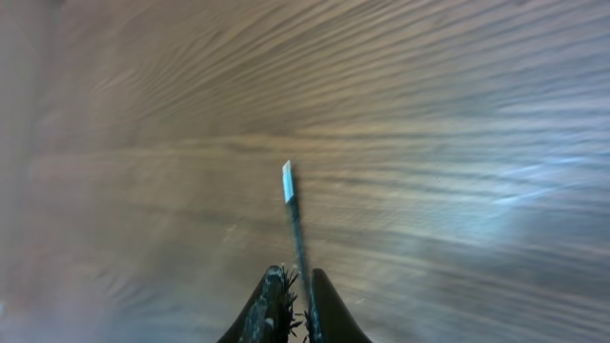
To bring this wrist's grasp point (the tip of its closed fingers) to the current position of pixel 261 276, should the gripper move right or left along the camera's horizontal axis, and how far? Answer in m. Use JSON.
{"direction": "left", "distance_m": 0.032}

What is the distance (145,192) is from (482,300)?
13.98 inches

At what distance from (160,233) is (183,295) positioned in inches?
3.01

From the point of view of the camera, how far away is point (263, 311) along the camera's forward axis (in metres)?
0.07

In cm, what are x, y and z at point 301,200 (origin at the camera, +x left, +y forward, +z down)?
(0.1, 23.4, 2.3)

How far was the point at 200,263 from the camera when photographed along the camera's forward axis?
0.958 ft

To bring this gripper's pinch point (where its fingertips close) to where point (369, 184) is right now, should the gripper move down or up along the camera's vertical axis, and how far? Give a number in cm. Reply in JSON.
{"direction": "up", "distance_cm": 2.5}

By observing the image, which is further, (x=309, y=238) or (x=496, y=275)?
(x=309, y=238)

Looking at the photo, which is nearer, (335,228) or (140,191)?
(335,228)

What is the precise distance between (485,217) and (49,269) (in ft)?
2.17

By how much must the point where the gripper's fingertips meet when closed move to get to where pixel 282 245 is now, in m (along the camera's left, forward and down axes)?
(0.015, 0.143, 0.023)

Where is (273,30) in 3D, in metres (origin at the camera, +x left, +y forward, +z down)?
(0.027, 0.281, -0.127)

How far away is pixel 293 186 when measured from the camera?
24.1 cm

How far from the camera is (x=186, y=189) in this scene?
0.32m

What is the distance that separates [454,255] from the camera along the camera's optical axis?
169 millimetres

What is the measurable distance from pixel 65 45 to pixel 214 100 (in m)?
0.59

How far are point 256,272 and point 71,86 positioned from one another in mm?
596

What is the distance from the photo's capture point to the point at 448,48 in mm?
187

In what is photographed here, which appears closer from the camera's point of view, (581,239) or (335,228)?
(581,239)

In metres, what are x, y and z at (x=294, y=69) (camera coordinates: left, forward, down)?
(0.007, 0.258, -0.084)

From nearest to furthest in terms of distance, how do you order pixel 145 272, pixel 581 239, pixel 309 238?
pixel 581 239
pixel 309 238
pixel 145 272

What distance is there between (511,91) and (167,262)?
1.083ft

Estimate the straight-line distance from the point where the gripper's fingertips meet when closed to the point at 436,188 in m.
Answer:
0.12

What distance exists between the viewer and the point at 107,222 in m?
0.42

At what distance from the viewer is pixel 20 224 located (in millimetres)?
661

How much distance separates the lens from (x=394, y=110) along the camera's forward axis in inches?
7.93

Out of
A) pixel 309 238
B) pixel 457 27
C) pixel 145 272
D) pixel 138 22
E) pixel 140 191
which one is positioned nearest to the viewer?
pixel 457 27
